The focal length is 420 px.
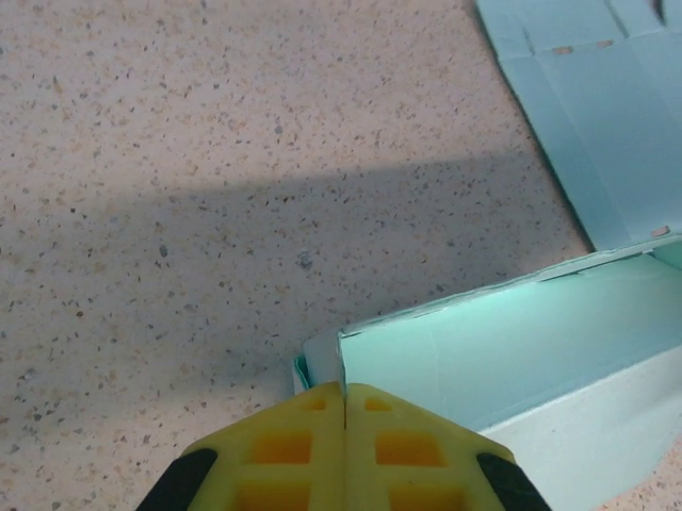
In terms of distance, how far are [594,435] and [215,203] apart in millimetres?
181

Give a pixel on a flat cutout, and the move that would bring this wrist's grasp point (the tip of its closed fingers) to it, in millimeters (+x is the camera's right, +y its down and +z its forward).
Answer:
(597,117), offset (179, -131, 195)

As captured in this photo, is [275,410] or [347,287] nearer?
[275,410]

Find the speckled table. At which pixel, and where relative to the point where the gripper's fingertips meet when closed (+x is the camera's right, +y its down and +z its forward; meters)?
(160,160), offset (-0.087, -0.079, 0.102)

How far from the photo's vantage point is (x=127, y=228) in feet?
0.60

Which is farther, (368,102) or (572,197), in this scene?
(572,197)

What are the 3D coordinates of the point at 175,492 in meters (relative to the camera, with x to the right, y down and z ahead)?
(-0.022, 0.031, 0.054)

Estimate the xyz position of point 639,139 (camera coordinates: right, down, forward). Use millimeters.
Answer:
(215, -83, 294)

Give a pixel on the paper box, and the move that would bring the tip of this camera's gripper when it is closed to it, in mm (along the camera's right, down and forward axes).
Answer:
(512,362), offset (48, -3, 27)

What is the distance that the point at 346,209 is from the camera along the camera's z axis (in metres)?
0.21

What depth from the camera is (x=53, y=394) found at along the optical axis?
0.520ft

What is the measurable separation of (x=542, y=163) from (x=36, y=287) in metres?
0.28

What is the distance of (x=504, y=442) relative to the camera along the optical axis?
0.379 ft

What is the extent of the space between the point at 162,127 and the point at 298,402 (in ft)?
0.56

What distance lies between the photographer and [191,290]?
183 millimetres

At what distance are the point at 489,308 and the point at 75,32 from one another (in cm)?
22.8

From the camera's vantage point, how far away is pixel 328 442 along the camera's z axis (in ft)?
0.22

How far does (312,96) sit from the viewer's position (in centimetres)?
22.9

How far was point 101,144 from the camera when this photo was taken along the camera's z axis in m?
0.19

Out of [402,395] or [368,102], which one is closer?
[402,395]
